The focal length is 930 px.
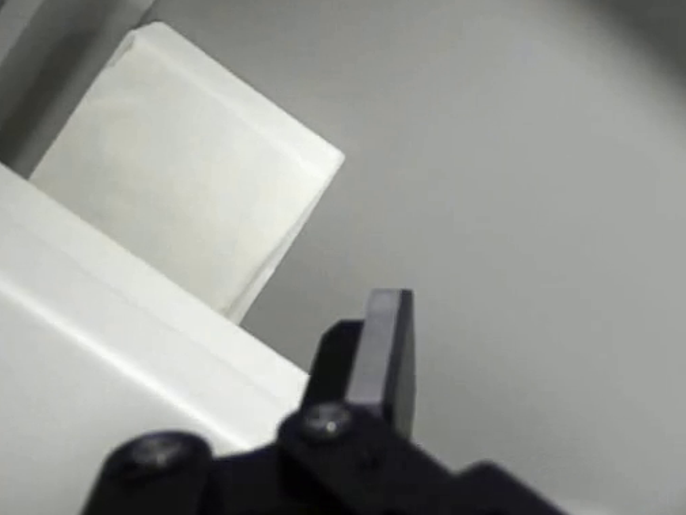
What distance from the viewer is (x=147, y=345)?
32.0 cm

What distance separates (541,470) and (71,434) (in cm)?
29.1

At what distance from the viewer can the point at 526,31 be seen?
0.442 meters

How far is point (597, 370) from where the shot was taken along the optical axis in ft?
1.629

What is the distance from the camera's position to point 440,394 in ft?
1.679

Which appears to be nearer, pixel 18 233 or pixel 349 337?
pixel 349 337

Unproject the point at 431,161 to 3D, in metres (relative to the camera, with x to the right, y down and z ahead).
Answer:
(0.046, -0.049, 0.469)

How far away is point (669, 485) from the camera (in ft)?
1.691

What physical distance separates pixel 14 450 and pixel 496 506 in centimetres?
26.1

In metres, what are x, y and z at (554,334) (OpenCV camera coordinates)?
(0.115, 0.042, 0.493)

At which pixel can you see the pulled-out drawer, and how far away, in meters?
[575, 173], 0.462 meters

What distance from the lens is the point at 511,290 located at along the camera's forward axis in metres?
0.487

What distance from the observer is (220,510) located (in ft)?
0.361

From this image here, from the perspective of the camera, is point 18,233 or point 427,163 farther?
point 427,163

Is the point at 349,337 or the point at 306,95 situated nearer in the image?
the point at 349,337

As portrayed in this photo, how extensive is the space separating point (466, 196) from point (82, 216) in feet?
0.603

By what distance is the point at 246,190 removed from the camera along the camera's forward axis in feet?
1.446

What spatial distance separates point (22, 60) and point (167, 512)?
0.366 metres
